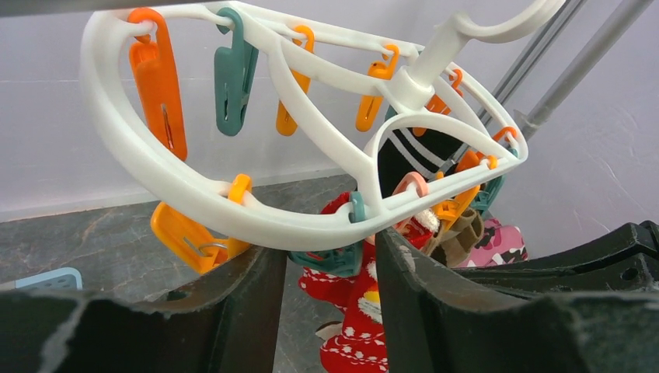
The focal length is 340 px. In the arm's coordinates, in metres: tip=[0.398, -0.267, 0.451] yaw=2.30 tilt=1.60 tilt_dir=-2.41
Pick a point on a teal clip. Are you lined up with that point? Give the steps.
Teal clip: pixel (236, 58)
Going straight down, the gripper lands at: (330, 229)
Gap right in the picture ≈ -0.055 m
Gap up in the picture ≈ 0.079 m
Picture right, in the arm's axes = (cos(yaw), sin(yaw)) = (cos(2.30), sin(2.30)) = (-0.666, 0.746)
Picture up, in the arm's axes = (-sin(yaw), cos(yaw)) = (-0.746, -0.666)
Move = gap right · picture right + gap up · picture up = -0.055 · (-0.666, 0.746) + 0.079 · (-0.746, -0.666) = (-0.022, -0.094) m
New position = tip + move = (0.398, -0.267) + (-0.022, -0.094) = (0.376, -0.361) m
Length of the move = √((-0.022)² + (-0.094)²) = 0.097 m
Lined up (within 0.02 m)? 0.097 ≥ 0.02, so no
